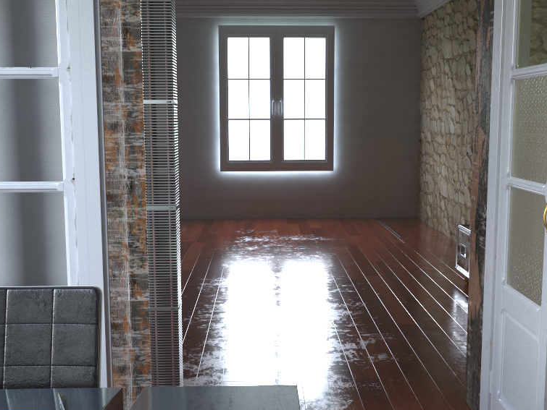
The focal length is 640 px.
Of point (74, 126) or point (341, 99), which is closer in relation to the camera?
point (74, 126)

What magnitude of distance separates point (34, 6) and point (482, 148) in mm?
2069

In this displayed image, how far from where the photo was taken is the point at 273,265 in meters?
6.22

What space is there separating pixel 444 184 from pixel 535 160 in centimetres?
552

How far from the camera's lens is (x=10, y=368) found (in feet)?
6.32

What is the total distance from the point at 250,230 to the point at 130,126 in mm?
5789

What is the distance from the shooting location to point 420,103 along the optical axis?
891 centimetres

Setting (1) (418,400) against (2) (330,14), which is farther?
(2) (330,14)

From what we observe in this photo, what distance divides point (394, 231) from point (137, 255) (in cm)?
599

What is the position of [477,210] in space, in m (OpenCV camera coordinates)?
(0.96, 0.02, 3.02)

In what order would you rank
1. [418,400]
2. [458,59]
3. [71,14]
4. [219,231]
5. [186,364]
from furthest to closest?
[219,231] → [458,59] → [186,364] → [418,400] → [71,14]

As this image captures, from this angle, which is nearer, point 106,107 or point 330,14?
point 106,107

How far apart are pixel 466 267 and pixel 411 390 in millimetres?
2171

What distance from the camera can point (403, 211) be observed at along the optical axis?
30.0ft

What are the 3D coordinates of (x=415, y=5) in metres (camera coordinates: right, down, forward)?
(1.93, -2.72, 8.66)

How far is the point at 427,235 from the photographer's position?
7.78 meters

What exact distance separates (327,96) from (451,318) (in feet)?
15.9

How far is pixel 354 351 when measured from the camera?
393 centimetres

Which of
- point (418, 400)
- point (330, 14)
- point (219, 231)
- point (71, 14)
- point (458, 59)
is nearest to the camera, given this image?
point (71, 14)

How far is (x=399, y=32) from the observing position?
8.81 metres

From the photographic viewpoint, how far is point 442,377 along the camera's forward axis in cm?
355

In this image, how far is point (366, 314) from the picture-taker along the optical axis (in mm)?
4682

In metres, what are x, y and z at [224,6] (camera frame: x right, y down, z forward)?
(-0.66, -2.69, 8.62)
